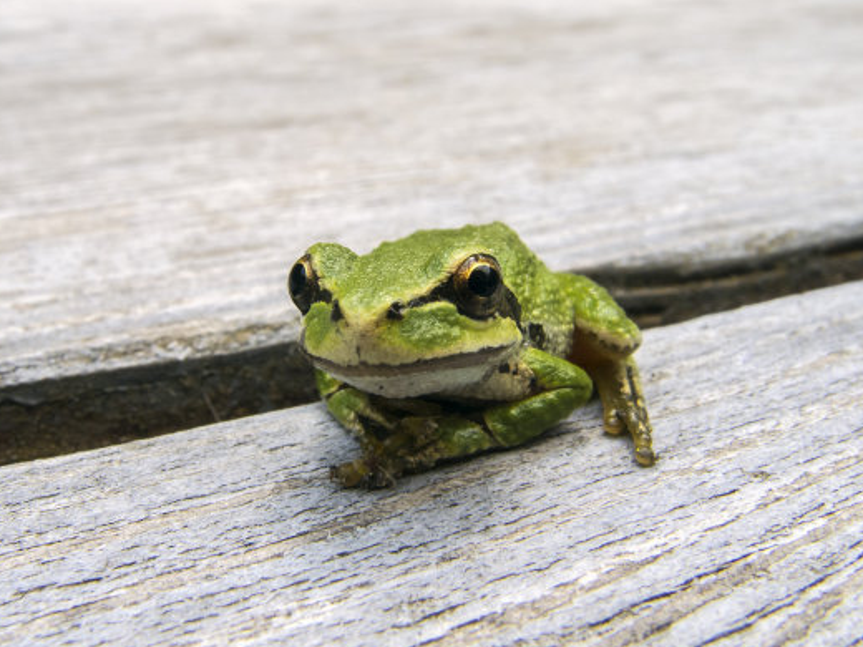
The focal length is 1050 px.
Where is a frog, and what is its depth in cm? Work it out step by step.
Location: (460, 349)
Endpoints: (301, 332), (636, 365)
Apparent size = √((636 − 301)² + (365 − 332)²) = 337 px
Real size ≈ 2.3 cm
Distance = focal length × real size ÷ apparent size = 1050 × 2.3 ÷ 337 = 7.2 cm
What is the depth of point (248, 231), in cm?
10.0
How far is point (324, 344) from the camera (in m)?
0.066
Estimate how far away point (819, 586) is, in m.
0.061
